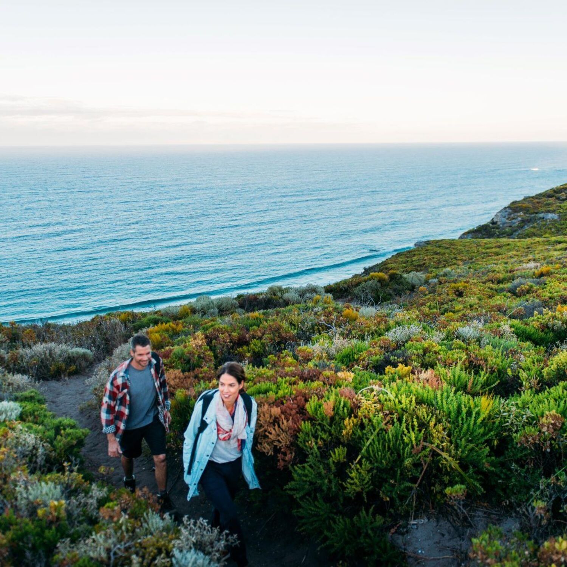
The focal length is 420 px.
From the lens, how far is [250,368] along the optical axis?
7191mm

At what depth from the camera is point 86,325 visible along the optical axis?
13844 mm

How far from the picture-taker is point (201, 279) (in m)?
41.7

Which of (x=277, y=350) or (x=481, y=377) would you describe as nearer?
(x=481, y=377)

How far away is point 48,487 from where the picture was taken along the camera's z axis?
12.1ft

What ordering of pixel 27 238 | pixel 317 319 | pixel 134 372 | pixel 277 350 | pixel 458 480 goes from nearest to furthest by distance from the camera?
1. pixel 458 480
2. pixel 134 372
3. pixel 277 350
4. pixel 317 319
5. pixel 27 238

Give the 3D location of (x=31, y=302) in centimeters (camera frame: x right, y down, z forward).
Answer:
(-2151, 166, 3553)

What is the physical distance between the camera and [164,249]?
50.6 m

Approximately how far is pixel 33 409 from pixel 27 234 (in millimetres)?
58713

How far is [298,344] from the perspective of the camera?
9047 mm

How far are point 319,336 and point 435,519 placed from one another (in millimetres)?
5297

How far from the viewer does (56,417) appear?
7152 mm

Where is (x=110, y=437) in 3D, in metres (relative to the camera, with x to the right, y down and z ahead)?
(-1.94, 1.73, 4.67)

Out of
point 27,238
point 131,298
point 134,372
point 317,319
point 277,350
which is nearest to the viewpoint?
point 134,372

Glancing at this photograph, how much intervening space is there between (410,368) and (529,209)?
1811 inches

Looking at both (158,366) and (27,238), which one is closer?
(158,366)

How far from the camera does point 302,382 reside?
586 cm

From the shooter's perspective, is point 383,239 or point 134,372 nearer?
point 134,372

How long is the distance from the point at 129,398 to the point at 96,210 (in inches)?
3058

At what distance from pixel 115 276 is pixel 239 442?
4095 centimetres

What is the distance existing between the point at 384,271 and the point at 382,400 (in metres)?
24.4

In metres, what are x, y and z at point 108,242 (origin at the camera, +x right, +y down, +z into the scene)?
(-22.38, -5.20, 53.28)

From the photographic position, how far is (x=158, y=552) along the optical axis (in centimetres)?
329
